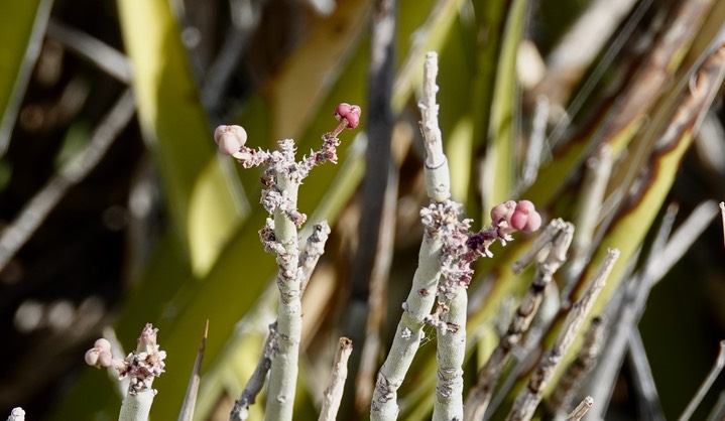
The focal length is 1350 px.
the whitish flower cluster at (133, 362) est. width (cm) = 2.9
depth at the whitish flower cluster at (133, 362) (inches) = 19.2
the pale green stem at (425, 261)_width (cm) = 0.8
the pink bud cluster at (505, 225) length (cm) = 2.7
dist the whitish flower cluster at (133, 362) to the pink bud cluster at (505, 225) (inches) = 5.6
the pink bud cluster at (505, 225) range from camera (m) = 0.471
